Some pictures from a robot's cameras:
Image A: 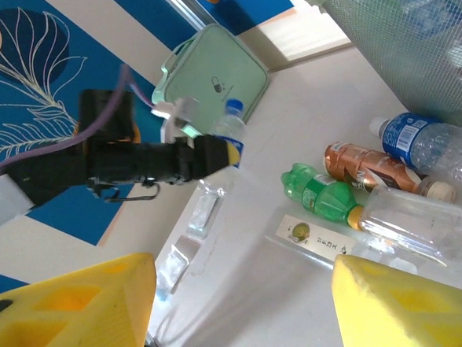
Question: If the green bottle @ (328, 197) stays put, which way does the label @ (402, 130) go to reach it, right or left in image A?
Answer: left

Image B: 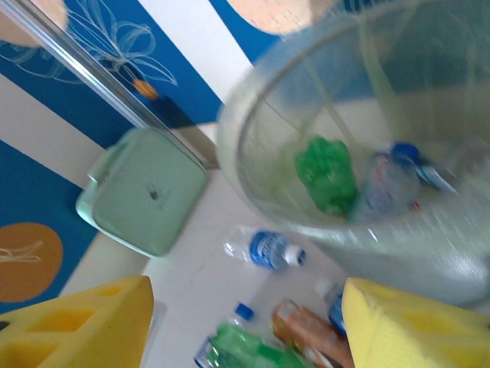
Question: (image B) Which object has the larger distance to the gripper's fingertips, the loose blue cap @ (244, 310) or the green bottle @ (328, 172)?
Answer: the loose blue cap

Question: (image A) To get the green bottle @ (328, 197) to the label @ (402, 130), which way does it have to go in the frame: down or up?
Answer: up

